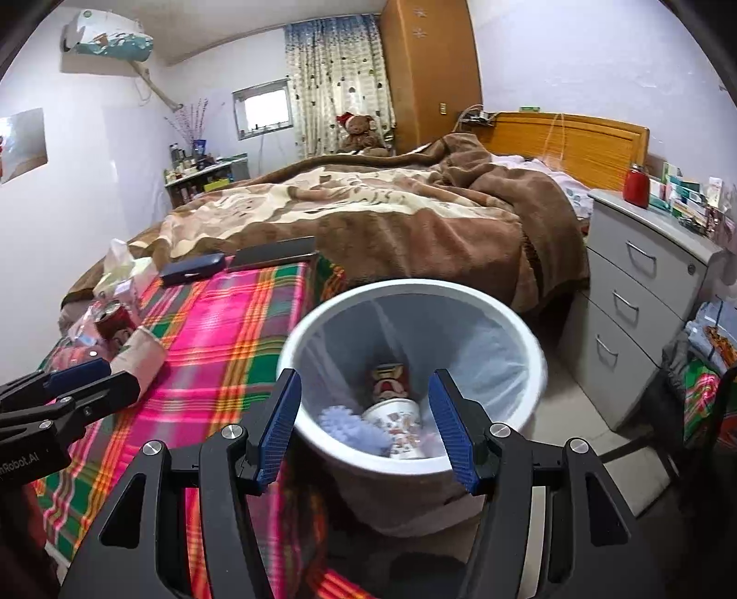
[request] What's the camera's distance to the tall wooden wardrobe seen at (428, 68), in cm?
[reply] 144.6 centimeters
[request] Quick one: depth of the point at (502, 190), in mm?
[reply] 718 millimeters
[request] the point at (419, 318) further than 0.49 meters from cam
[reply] no
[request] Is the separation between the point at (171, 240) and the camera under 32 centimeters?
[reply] no
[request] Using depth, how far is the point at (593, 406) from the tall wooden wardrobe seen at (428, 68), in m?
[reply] 2.089 meters
